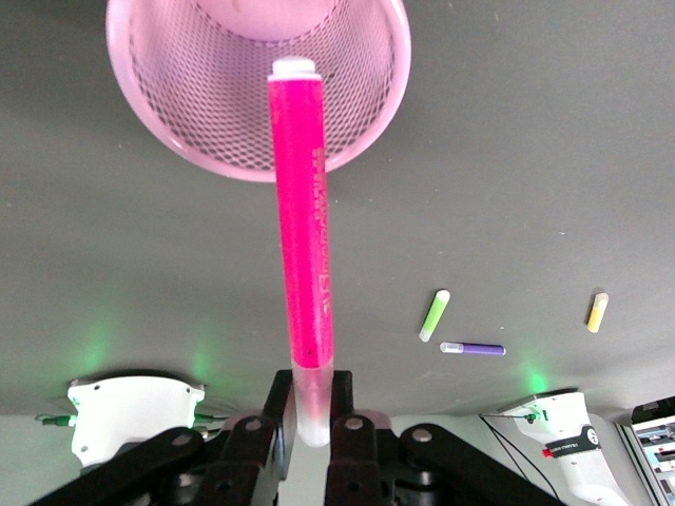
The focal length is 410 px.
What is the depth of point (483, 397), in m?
1.010
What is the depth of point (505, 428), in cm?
117.4
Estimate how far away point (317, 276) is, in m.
0.135
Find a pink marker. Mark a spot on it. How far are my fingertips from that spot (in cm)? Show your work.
Where the fingertips would meet: at (315, 412), depth ≈ 16.4 cm
Pink marker: at (293, 83), depth ≈ 11.2 cm
Forward = object depth - fingertip depth = 11.2 - 16.4 = -5.2 cm
Right of the fingertips ≈ -0.3 cm
Down from the fingertips ≈ -11.0 cm
Straight-line distance = sqrt(forward^2 + right^2 + down^2) = sqrt((-5.2)^2 + (-0.3)^2 + (-11.0)^2) = 12.2 cm
